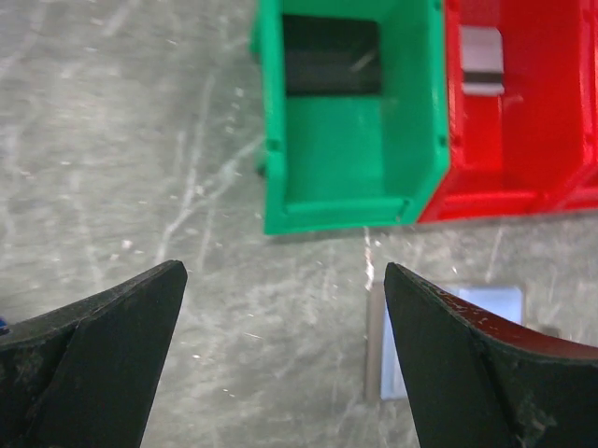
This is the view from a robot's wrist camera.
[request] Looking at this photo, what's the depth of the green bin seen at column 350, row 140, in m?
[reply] From the lens, the green bin seen at column 350, row 140 is about 0.307 meters away.
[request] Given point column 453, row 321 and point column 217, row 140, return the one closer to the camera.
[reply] Comparing point column 453, row 321 and point column 217, row 140, the smaller distance from the camera belongs to point column 453, row 321.
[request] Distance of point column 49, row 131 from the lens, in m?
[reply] Judging by eye, point column 49, row 131 is 0.259 meters from the camera.
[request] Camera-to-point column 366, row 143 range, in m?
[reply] In this image, the depth of point column 366, row 143 is roughly 0.310 meters.
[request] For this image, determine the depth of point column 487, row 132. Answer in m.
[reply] From the viewpoint of this photo, point column 487, row 132 is 0.335 meters away.
